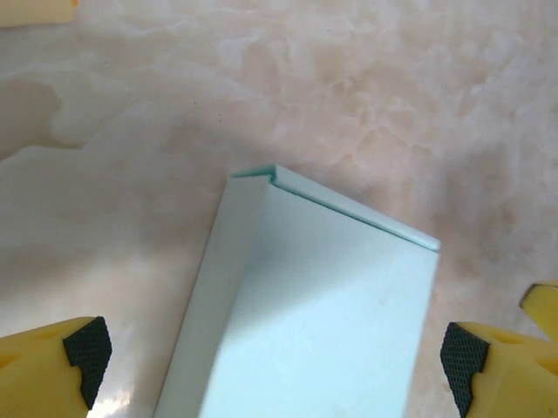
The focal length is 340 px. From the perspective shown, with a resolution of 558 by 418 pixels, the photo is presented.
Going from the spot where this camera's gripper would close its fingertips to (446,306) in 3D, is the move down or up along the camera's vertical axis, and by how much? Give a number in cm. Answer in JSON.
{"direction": "down", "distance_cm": 3.3}

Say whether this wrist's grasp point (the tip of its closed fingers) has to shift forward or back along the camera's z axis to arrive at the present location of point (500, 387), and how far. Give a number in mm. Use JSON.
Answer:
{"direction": "back", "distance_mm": 22}

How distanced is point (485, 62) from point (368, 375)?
249 millimetres

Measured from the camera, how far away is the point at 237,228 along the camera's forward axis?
0.428ft

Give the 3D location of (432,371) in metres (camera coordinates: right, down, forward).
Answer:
(0.110, 0.110, 0.234)

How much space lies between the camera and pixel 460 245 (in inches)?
9.77

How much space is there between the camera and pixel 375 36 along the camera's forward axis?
20.3cm

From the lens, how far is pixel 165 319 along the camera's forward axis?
0.476 feet

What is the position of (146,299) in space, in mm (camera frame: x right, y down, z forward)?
(-53, 36, 141)

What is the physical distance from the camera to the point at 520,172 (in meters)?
0.29

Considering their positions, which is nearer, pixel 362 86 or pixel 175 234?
pixel 175 234

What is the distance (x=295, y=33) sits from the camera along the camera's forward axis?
0.573 ft

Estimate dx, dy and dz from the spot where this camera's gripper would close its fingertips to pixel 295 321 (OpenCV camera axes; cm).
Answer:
(0.7, 0.7, 3.4)

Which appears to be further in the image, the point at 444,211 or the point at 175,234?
the point at 444,211

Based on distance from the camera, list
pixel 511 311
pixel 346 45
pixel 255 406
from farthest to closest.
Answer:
pixel 511 311 → pixel 346 45 → pixel 255 406

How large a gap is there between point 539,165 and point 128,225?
1.132 feet

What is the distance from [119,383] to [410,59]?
23.9 cm

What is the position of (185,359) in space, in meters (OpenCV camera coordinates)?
(-0.034, 0.058, 0.134)

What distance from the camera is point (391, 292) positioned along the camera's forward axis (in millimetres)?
153

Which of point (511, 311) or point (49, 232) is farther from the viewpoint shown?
point (511, 311)

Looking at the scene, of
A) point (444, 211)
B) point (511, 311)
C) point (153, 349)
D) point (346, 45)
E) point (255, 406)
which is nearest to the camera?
point (255, 406)

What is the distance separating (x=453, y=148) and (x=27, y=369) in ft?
0.86

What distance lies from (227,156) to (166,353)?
0.297ft

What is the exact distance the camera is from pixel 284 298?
125 mm

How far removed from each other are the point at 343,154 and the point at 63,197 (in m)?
0.14

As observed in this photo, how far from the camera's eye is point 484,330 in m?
0.08

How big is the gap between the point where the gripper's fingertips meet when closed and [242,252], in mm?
35
